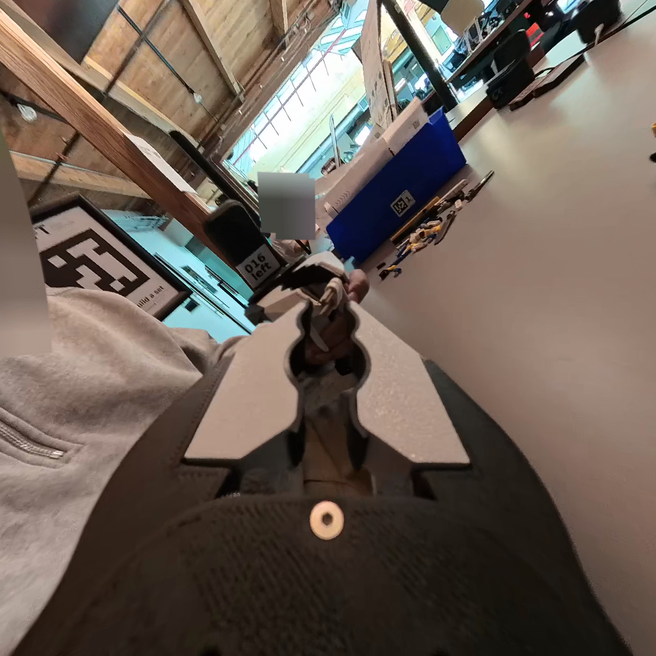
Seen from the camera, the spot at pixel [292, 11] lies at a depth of 4583 mm.
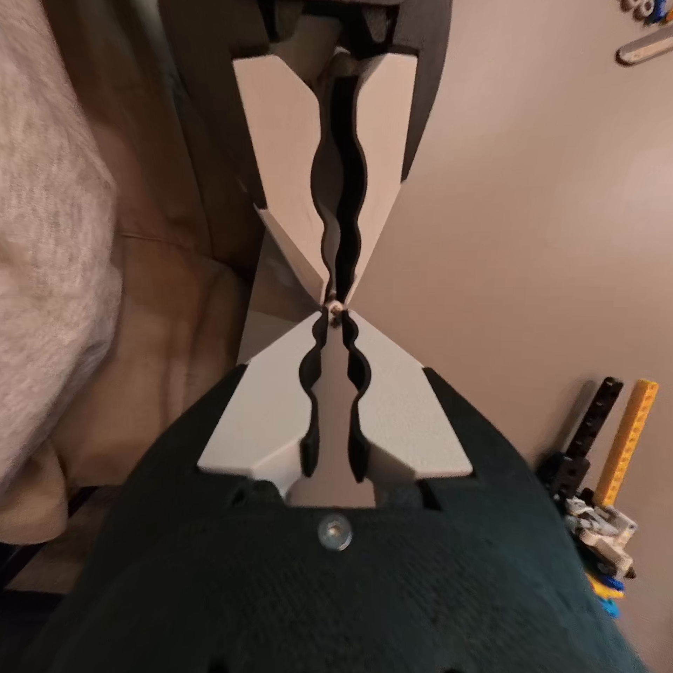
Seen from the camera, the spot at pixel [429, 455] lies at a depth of 67 mm.
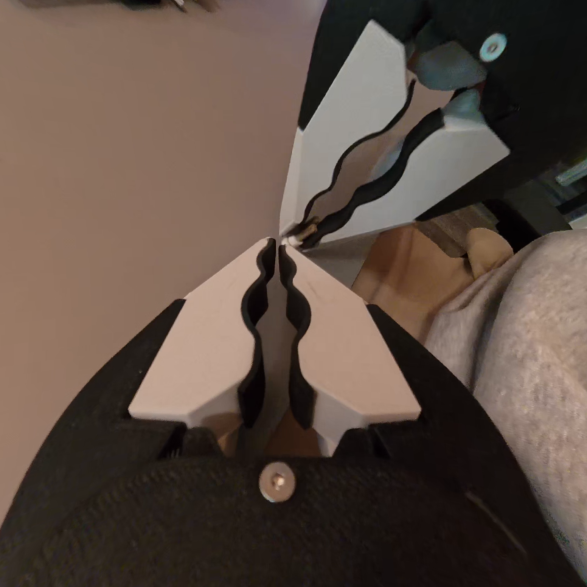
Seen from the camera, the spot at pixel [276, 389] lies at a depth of 149 mm.
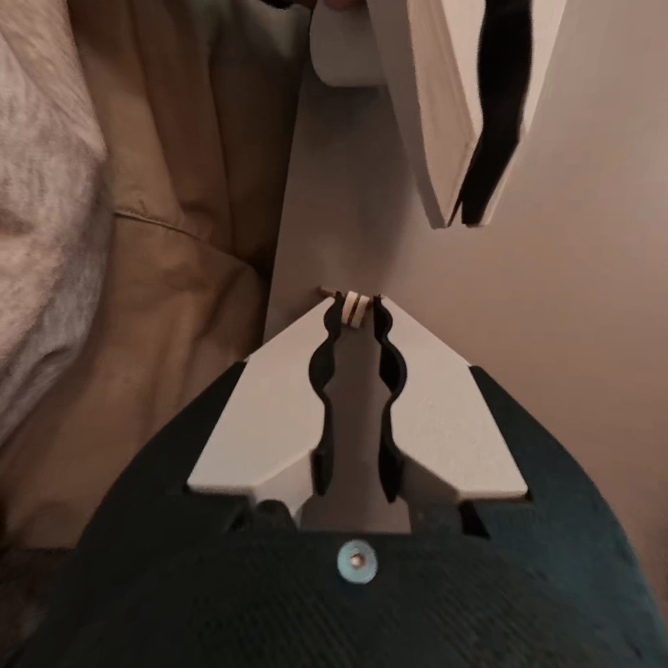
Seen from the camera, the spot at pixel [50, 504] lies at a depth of 190 mm.
